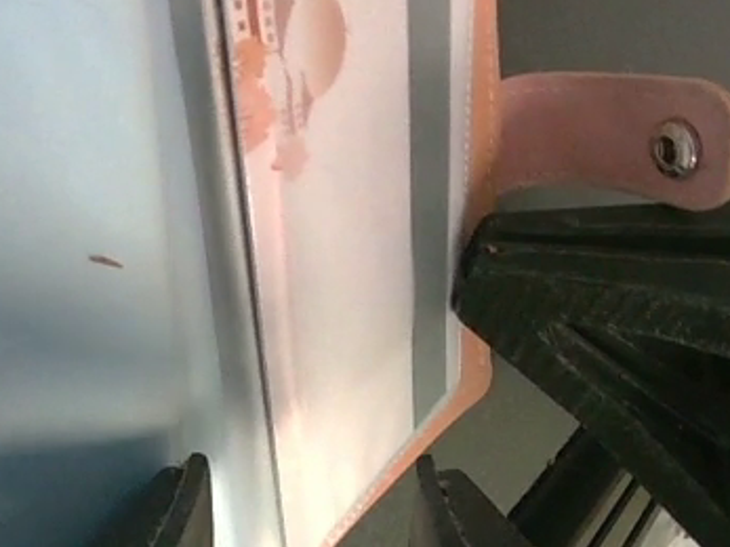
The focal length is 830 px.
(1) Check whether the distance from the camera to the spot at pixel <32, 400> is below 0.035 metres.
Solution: no
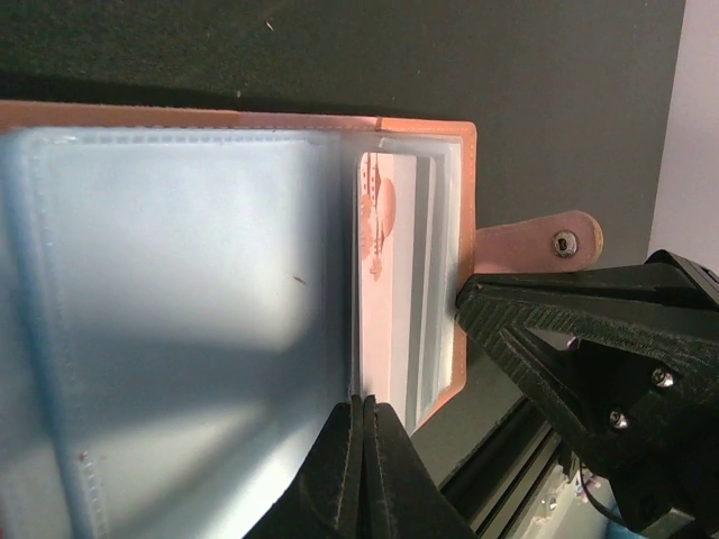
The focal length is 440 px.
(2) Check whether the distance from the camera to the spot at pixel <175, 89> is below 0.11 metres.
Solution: yes
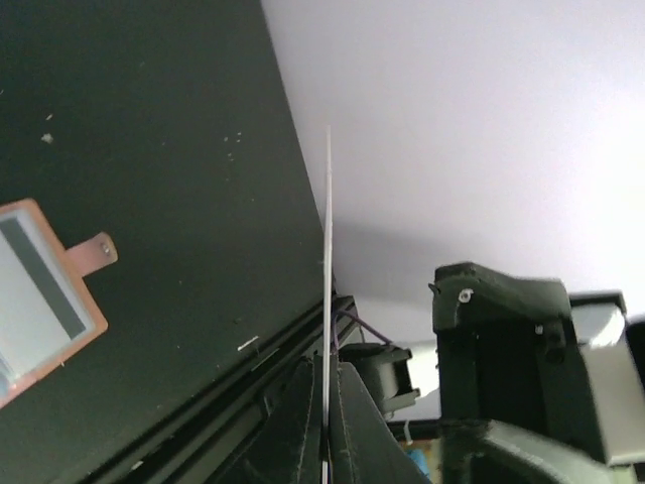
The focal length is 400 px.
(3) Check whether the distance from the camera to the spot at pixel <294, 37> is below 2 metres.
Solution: yes
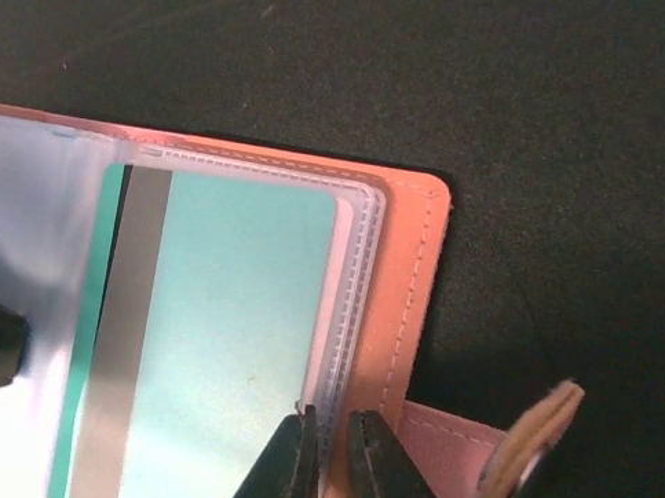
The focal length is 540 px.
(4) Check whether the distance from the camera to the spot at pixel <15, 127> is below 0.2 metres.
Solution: yes
